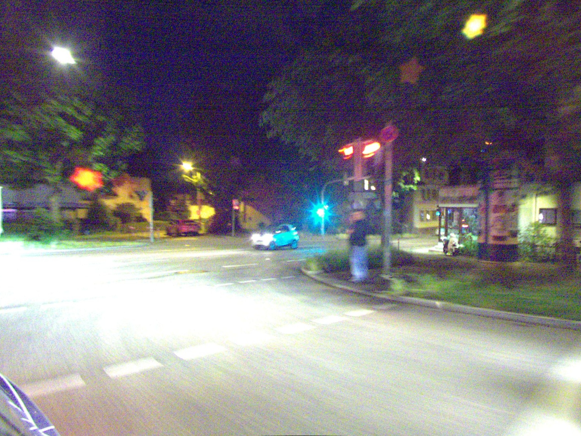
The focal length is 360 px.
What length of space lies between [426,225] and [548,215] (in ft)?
113

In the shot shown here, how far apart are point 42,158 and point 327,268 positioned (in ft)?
55.3

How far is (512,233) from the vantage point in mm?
12212

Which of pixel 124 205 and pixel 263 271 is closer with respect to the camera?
pixel 263 271

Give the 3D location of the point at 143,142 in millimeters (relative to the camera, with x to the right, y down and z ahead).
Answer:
(-8906, -4476, 22392)

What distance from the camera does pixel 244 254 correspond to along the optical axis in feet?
56.0

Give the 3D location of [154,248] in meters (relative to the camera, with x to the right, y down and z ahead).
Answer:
(-7.20, 1.56, 19.43)

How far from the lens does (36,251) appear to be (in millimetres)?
16491

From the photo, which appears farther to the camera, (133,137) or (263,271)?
(133,137)

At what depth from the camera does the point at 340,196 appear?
1674 inches

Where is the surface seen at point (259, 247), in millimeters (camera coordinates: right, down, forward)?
(-1781, 1662, 20735)

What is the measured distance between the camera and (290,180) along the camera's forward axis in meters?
40.3

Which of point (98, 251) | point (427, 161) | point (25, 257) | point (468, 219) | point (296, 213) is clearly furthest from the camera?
point (296, 213)

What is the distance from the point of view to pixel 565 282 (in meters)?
6.51

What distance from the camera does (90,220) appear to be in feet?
126

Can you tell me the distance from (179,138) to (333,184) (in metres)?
18.3

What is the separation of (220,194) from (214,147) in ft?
19.1

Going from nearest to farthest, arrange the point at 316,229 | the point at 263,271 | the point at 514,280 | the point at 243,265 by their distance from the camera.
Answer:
the point at 514,280, the point at 263,271, the point at 243,265, the point at 316,229

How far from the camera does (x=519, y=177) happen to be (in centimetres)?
1222

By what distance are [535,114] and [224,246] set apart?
678 inches

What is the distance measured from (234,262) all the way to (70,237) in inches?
499

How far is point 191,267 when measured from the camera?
39.6 feet

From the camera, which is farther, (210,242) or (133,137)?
(210,242)
